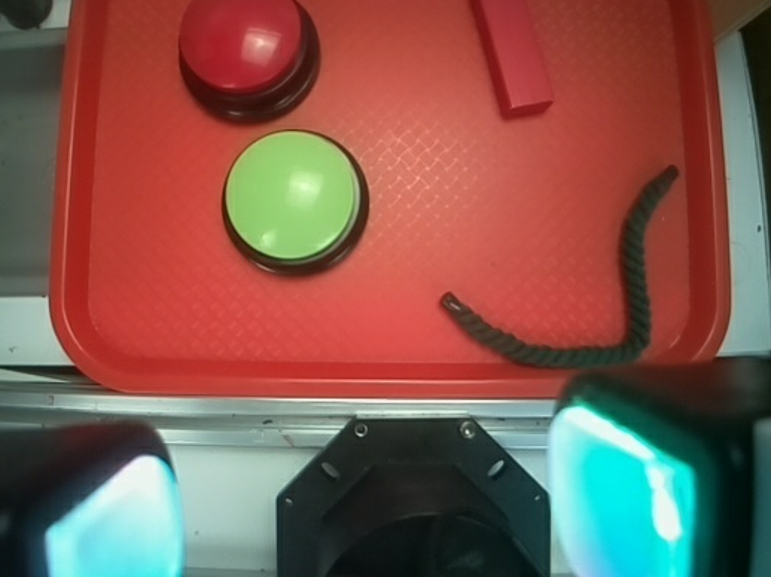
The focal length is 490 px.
From where the picture was taken, the tray is about 12 inches away.
From the image, the width of the green button at (293,198) is estimated at 3 inches.
In this image, the depth of the red block is roughly 12 inches.
The distance between the camera and the red button at (244,40) comes out to 11 inches.
